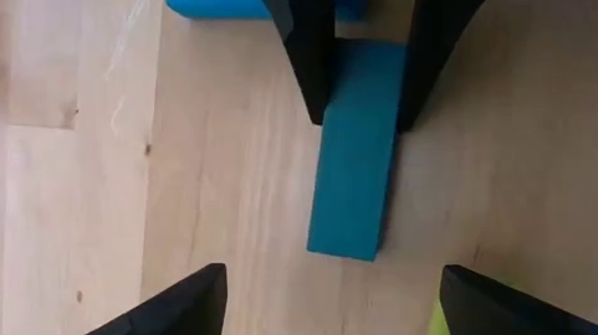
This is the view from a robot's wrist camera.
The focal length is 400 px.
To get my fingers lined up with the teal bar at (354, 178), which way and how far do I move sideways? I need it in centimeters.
0.9 cm to the right
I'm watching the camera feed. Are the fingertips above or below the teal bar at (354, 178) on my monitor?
below
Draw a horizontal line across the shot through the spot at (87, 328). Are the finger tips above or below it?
above
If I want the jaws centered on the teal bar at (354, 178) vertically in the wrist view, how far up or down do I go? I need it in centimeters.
2.2 cm up
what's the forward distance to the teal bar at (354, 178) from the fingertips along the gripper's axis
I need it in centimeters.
3.5 cm
